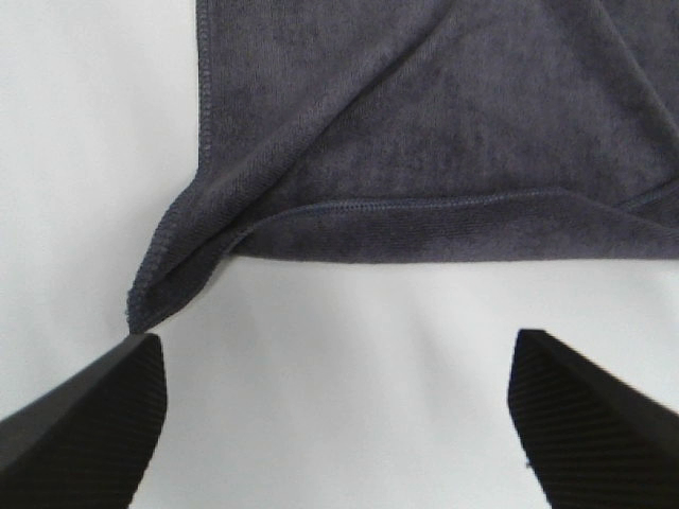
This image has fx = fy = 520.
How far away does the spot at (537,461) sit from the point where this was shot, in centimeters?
10.9
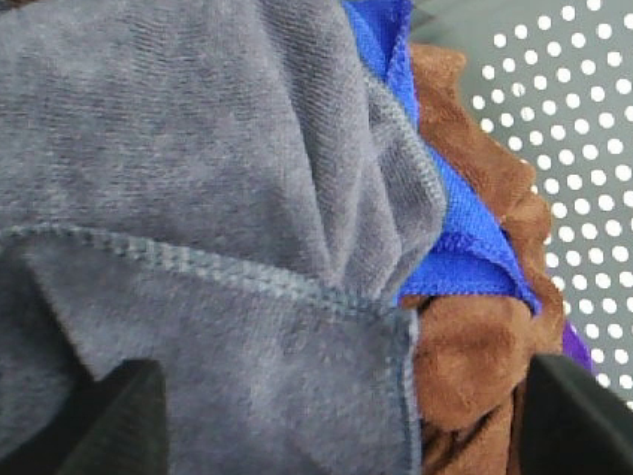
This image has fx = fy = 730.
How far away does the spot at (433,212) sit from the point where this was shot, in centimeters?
21.4
